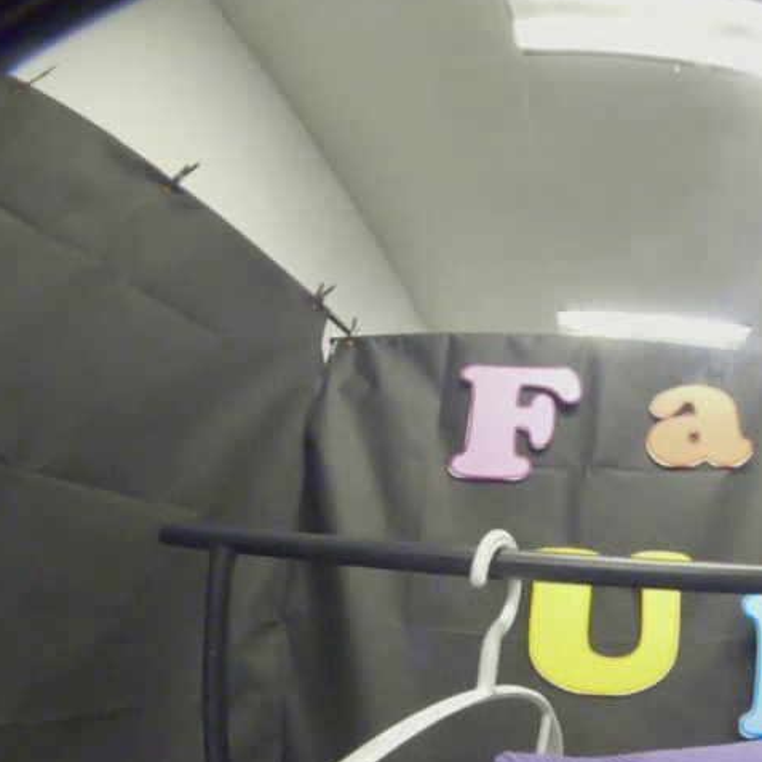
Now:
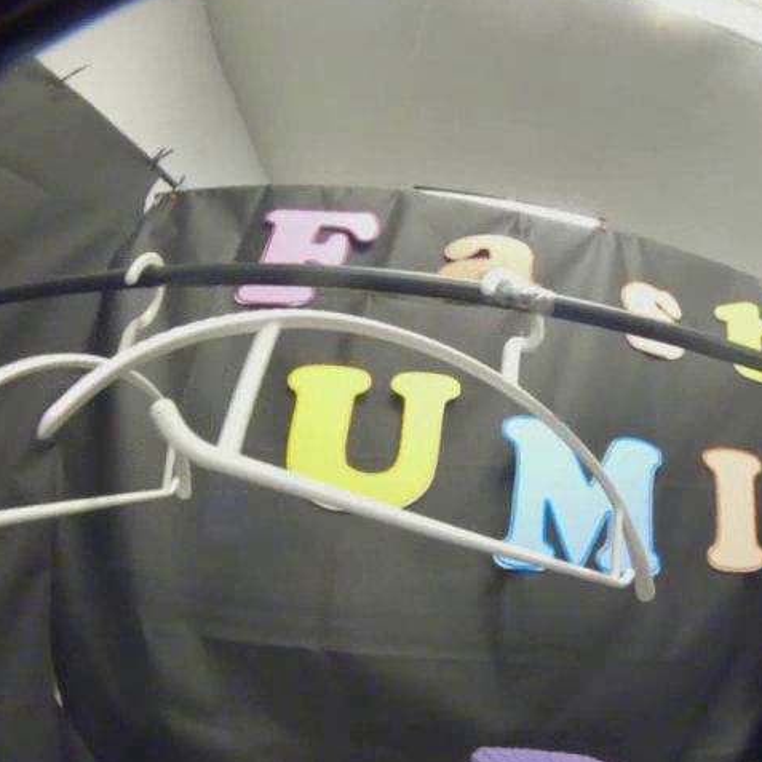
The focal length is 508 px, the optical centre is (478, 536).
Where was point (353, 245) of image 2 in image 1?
[559, 407]
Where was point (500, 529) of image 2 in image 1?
[744, 702]
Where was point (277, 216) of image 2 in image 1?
[472, 373]
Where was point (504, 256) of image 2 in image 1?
[708, 410]
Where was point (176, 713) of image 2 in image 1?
out of view
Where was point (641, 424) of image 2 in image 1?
out of view
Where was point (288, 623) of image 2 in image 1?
out of view
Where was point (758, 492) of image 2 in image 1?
out of view
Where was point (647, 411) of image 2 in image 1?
out of view
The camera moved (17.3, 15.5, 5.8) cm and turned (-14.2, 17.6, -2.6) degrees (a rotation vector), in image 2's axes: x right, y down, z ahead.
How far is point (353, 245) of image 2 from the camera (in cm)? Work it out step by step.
Same point in image 1: (559, 407)
Lens distortion: too large to triangulate
Estimated depth ≈ 99.6 cm
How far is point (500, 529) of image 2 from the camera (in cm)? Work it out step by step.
Same point in image 1: (744, 702)
Lens distortion: too large to triangulate
Estimated depth ≈ 95.6 cm
